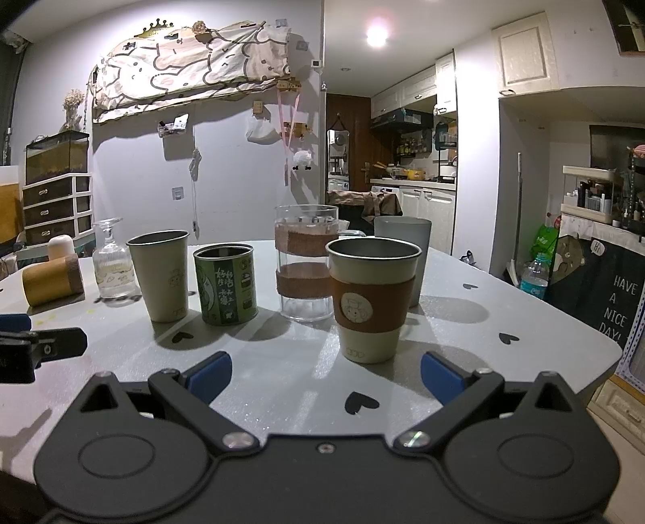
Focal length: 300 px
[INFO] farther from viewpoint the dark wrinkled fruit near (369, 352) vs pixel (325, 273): not in frame
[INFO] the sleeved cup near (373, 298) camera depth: 231 mm
